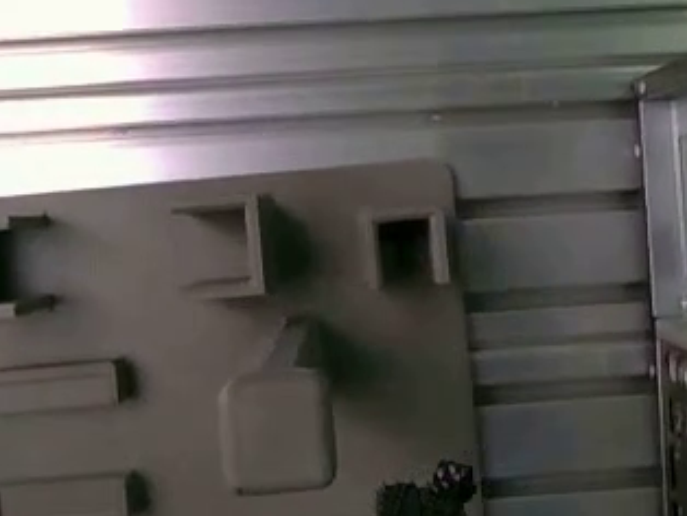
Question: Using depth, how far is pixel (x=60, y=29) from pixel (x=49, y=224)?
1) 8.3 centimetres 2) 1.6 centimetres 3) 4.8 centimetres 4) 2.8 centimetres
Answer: 1) 8.3 centimetres

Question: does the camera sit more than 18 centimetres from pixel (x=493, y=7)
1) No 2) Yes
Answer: 2) Yes

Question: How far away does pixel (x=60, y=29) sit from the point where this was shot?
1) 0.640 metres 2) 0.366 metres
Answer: 2) 0.366 metres

